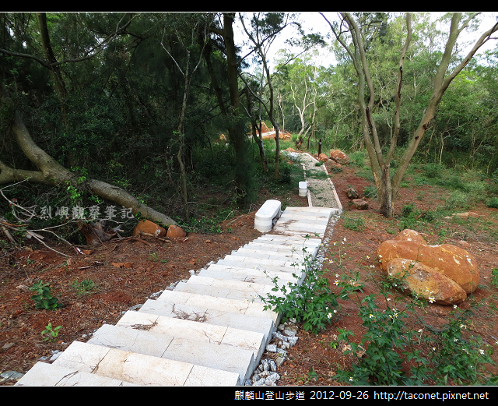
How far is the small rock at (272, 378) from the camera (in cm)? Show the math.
Edge pixels: (265, 378), (280, 378)
Actual size ≈ 9.6 cm
Apparent size = 280 - 265 = 15 px
Focal length ≈ 270 px
Depth = focal length * actual size / apparent size = 270 * 9.6 / 15 = 172.8 cm
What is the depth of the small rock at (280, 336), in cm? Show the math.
Edge pixels: (272, 333), (287, 339)
Actual size ≈ 13.2 cm
Apparent size = sqrt((287 - 272)^2 + (339 - 333)^2) = 16 px
Depth = focal length * actual size / apparent size = 270 * 13.2 / 16 = 222.8 cm
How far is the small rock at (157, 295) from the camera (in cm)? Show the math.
Edge pixels: (148, 297), (163, 290)
Actual size ≈ 18.1 cm
Apparent size = sqrt((163 - 148)^2 + (297 - 290)^2) = 17 px
Depth = focal length * actual size / apparent size = 270 * 18.1 / 17 = 287.5 cm
